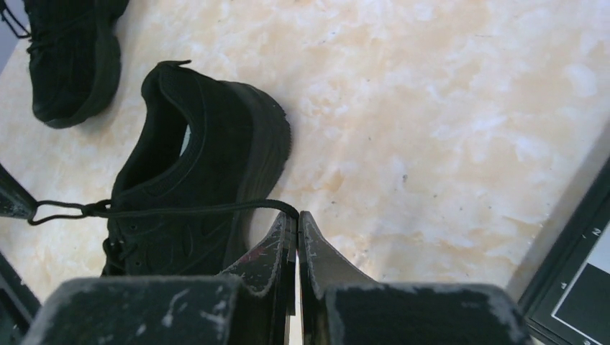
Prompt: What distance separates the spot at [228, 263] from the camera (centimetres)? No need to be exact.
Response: 25 centimetres

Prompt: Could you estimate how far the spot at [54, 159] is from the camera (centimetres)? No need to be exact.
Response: 43 centimetres

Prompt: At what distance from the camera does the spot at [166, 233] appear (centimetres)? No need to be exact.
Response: 21 centimetres

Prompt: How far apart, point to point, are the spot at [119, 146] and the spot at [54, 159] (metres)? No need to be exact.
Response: 0.13 metres

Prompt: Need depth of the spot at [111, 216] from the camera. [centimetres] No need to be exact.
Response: 21 centimetres

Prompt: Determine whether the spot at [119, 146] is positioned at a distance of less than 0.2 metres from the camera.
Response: nope

